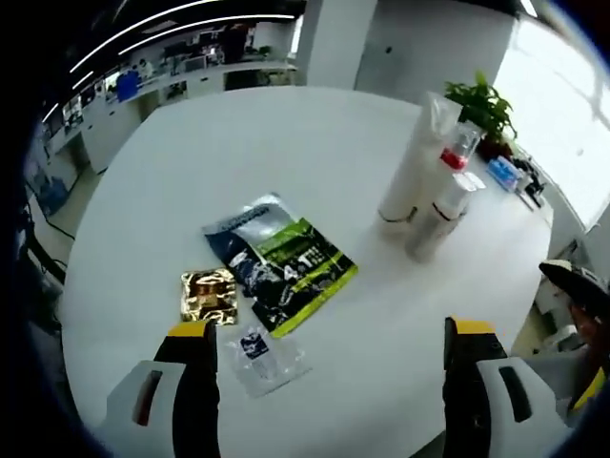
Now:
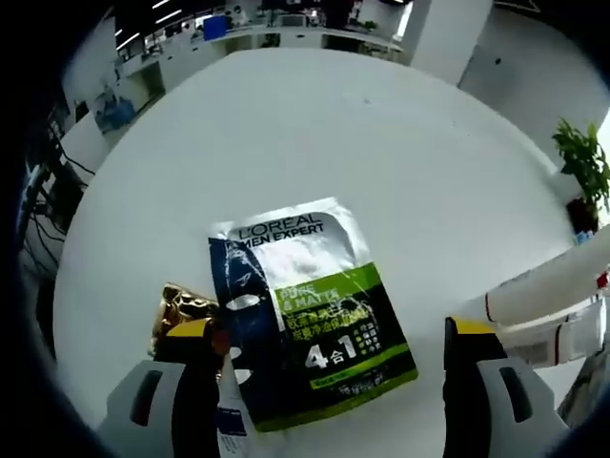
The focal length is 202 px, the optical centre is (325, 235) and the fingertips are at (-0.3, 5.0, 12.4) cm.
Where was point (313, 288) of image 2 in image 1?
[275, 239]
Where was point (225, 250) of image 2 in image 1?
[217, 238]
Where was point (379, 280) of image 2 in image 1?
[310, 224]
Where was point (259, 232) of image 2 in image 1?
[233, 222]
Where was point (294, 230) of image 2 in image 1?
[253, 215]
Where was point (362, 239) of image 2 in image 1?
[292, 210]
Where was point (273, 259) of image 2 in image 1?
[247, 232]
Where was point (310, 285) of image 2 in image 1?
[272, 238]
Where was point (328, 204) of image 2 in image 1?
[268, 198]
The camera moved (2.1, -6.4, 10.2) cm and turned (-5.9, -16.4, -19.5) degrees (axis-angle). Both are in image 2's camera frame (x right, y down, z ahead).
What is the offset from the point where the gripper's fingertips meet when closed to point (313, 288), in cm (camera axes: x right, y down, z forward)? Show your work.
Same point in image 1: (275, 239)
Lens distortion: small
With the camera's turn undone = (275, 239) rotated by (5.9, 16.4, 19.5) degrees = (338, 212)
Shift in y = 212 - 288 = -76 px
Pixels from centre = 212 - 235 = -23 px
Depth = (focal length × move down - pixels from centre × move ahead) / shift = (202 × (-6.4) - (-23) × 10.2) / (-76) = (-1292.8 - (-234.6)) / (-76) = -1058.2 / (-76) = 13.9 cm
Right of the camera ≈ -0.8 cm
Down from the camera ≈ 3.8 cm
Offset = (right, down, depth) - fingertips = (-0.8, 3.8, 13.9) - (-0.3, 5.0, 12.4) = (-0.5, -1.2, 1.5) cm
If I closed now, would that point be between the fingertips? maybe
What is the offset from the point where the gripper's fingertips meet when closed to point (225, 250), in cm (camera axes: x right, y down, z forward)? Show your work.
Same point in image 1: (217, 238)
Lens distortion: too large to triangulate
Depth ≈ 13.8 cm
Right of the camera ≈ -7.5 cm
Down from the camera ≈ 1.1 cm
Offset = (right, down, depth) - fingertips = (-7.5, 1.1, 13.8) - (-0.3, 5.0, 12.4) = (-7.2, -3.9, 1.4) cm
If I closed now, would that point be between the fingertips? no
